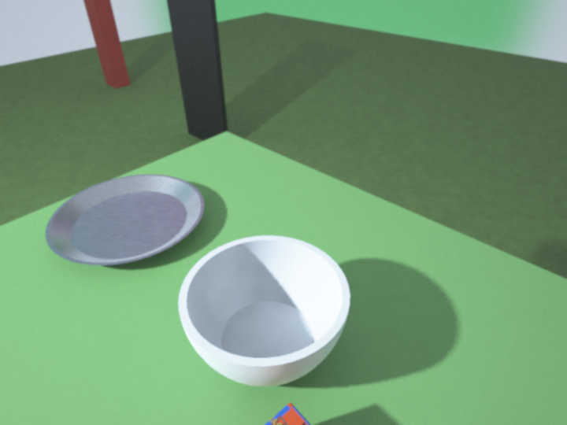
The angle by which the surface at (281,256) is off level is 79 deg.
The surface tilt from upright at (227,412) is 90 deg.
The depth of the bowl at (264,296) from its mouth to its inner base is 5 centimetres.
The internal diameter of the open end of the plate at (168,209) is 14 centimetres.
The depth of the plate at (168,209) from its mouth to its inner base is 1 centimetre.
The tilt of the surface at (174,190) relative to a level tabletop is 34 deg.
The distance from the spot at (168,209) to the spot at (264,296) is 17 centimetres.
